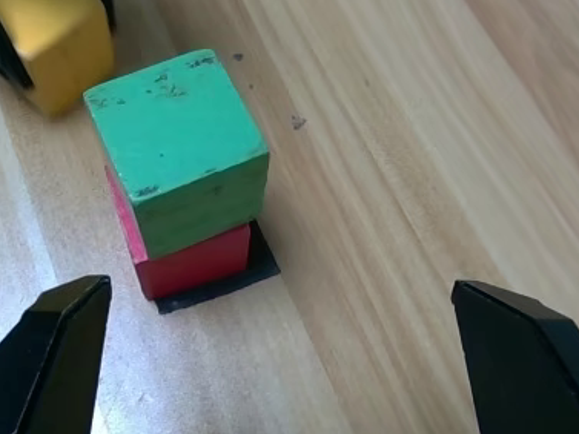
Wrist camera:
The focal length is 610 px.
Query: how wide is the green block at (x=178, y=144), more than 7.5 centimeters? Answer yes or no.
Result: No
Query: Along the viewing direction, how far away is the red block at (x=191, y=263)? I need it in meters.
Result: Roughly 0.205 meters
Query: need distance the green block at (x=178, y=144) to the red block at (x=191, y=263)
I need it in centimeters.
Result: Roughly 5.6 centimeters
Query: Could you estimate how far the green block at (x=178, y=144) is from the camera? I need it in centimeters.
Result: Roughly 15.8 centimeters
